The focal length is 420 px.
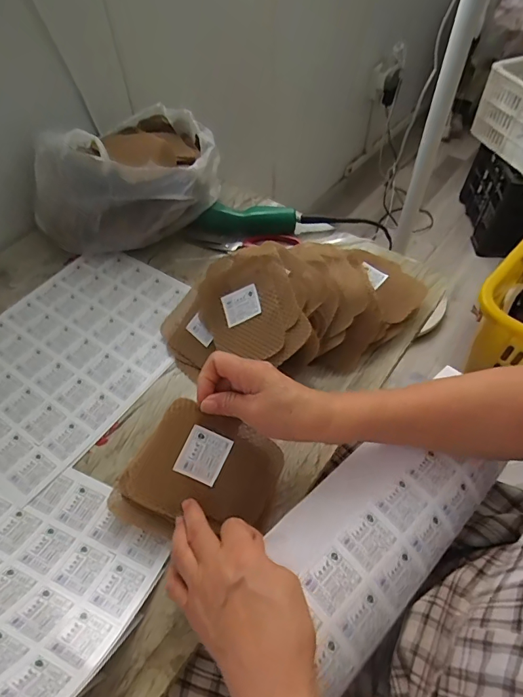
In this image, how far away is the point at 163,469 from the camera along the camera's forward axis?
0.380m

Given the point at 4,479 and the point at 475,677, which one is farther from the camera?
the point at 4,479

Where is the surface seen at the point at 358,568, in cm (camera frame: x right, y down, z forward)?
(7.8, 17.8, 34.0)

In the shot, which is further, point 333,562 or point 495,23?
point 495,23

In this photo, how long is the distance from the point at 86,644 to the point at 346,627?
0.203 metres

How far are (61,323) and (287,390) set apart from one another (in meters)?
0.388

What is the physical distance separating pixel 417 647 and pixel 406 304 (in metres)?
0.367

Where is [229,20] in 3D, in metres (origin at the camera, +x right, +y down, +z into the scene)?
(-0.101, -1.042, 1.341)

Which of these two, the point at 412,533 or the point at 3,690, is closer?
the point at 3,690

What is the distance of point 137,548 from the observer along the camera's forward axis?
15.78 inches

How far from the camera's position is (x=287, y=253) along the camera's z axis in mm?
519

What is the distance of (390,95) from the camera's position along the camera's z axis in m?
1.458

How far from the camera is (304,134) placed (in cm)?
170.0

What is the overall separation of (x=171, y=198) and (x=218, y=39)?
1.174m

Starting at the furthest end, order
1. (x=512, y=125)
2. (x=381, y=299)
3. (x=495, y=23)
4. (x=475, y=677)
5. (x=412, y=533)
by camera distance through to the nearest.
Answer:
(x=495, y=23) > (x=512, y=125) > (x=381, y=299) > (x=412, y=533) > (x=475, y=677)

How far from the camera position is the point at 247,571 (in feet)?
0.946

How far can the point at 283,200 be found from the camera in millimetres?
2027

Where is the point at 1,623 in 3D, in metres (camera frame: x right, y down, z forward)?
(-0.204, 0.216, 0.332)

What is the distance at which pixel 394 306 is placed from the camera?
539 mm

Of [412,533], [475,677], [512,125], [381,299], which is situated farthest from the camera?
[512,125]

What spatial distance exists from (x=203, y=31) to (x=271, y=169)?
621 millimetres

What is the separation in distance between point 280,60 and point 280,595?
162.1 cm

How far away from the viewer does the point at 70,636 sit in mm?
335
